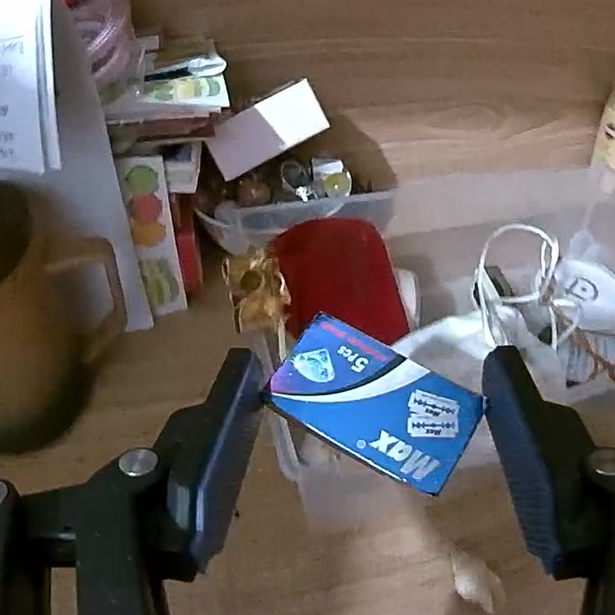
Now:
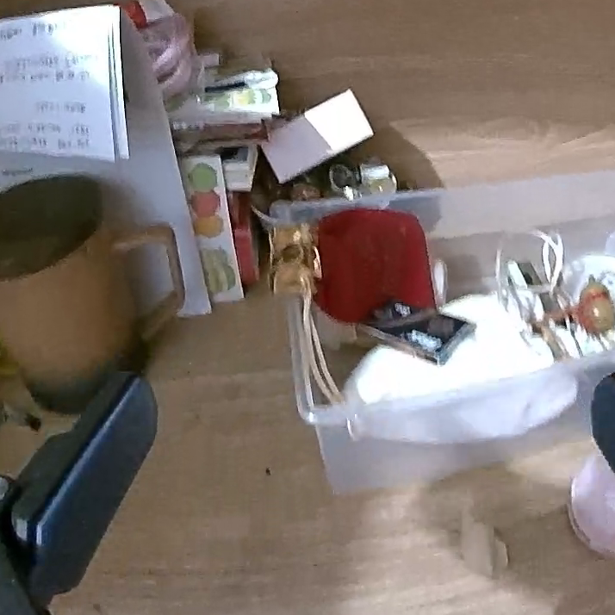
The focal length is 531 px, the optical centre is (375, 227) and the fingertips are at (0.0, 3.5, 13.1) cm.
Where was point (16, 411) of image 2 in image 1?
out of view
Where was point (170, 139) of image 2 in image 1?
[105, 139]
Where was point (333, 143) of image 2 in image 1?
[286, 138]
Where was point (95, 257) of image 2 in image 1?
[27, 282]
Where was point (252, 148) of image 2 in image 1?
[197, 145]
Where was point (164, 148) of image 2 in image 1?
[99, 149]
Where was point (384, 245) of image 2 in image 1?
[347, 257]
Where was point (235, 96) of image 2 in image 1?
[178, 86]
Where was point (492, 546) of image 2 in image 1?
[487, 580]
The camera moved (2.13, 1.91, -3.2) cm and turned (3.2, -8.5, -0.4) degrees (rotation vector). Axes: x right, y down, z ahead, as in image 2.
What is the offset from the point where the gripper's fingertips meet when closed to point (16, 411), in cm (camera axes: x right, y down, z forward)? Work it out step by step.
In image 1: out of view, so can't triangulate
Estimated depth: about 25.0 cm
Right of the camera: about -21.4 cm
Down from the camera: about 11.0 cm
From the fingertips = (right, down, depth) - fingertips = (-21.4, 11.0, 25.0) - (0.0, 3.5, 13.1) = (-21.4, 7.5, 11.9) cm
Between the fingers? no
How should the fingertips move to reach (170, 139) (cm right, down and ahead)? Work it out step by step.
In image 1: (105, 139)
Lens distortion: too large to triangulate
Estimated depth: about 27.1 cm
Right of the camera: about -11.2 cm
Down from the camera: about -4.8 cm
From the fingertips = (right, down, depth) - fingertips = (-11.2, -4.8, 27.1) - (0.0, 3.5, 13.1) = (-11.2, -8.3, 14.0) cm
Between the fingers? no
